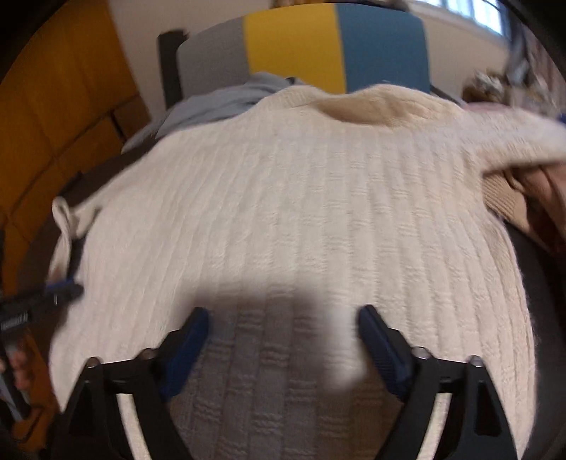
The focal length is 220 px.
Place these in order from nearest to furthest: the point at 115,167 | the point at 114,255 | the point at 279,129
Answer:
the point at 114,255 < the point at 279,129 < the point at 115,167

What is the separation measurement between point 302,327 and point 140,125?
1564mm

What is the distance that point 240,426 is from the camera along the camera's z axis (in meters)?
0.079

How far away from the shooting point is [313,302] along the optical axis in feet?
0.384

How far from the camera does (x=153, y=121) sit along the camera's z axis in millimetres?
698

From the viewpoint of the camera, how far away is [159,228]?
18.0 cm

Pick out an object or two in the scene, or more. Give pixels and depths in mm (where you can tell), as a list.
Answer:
- grey garment (219,103): 618 mm
- tan knit garment (513,198)
- sweater (301,219): 157 mm

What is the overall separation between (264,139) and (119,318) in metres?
0.243

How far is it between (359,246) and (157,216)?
187mm

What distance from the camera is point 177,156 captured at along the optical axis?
268 millimetres

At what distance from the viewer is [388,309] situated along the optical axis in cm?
10.7

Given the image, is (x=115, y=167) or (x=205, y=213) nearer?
(x=205, y=213)

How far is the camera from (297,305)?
0.117m

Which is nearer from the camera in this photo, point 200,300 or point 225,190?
point 200,300

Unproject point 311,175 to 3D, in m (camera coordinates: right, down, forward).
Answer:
(0.027, -0.064, 0.187)

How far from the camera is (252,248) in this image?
5.79 inches

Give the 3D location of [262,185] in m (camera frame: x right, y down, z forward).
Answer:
(-0.017, -0.055, 0.190)

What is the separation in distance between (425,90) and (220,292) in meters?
0.998
